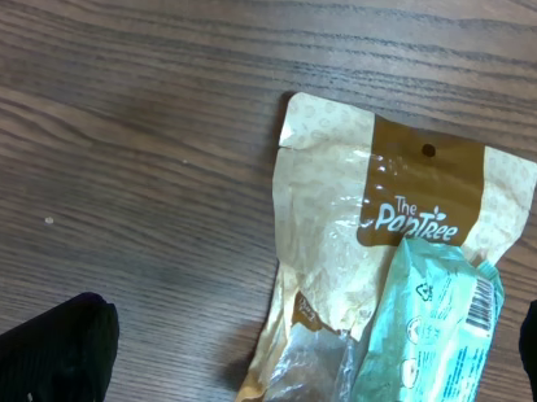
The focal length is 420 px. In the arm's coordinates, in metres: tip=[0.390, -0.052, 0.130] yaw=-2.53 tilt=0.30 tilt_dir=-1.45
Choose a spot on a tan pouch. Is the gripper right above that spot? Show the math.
Tan pouch: pixel (381, 180)
Spot straight below the gripper: (280, 197)
Offset right in the image ≈ 0.047 m
Offset up in the image ≈ 0.008 m
Image right, in the arm's axes = (cos(yaw), sin(yaw)) = (cos(-2.53), sin(-2.53)) = (-0.819, -0.574)
Image up, in the arm's axes = (-sin(yaw), cos(yaw)) = (0.574, -0.819)
Move = offset right × image right + offset up × image up = 0.047 × (-0.819, -0.574) + 0.008 × (0.574, -0.819) = (-0.034, -0.034) m
Target = tip + move = (0.390, -0.052) + (-0.034, -0.034) = (0.356, -0.086) m
Length of the move = √((-0.034)² + (-0.034)²) = 0.048 m
Lined up (within 0.02 m)? 0.048 ≥ 0.02, so no
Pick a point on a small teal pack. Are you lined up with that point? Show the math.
Small teal pack: pixel (436, 318)
Spot straight below the gripper: (280, 197)
Offset right in the image ≈ 0.072 m
Offset up in the image ≈ -0.056 m
Image right, in the arm's axes = (cos(yaw), sin(yaw)) = (cos(-2.53), sin(-2.53)) = (-0.819, -0.574)
Image up, in the arm's axes = (-sin(yaw), cos(yaw)) = (0.574, -0.819)
Move = offset right × image right + offset up × image up = 0.072 × (-0.819, -0.574) + (-0.056) × (0.574, -0.819) = (-0.091, 0.005) m
Target = tip + move = (0.390, -0.052) + (-0.091, 0.005) = (0.299, -0.047) m
Length of the move = √((-0.091)² + 0.005²) = 0.091 m
Lined up (within 0.02 m)? 0.091 ≥ 0.02, so no
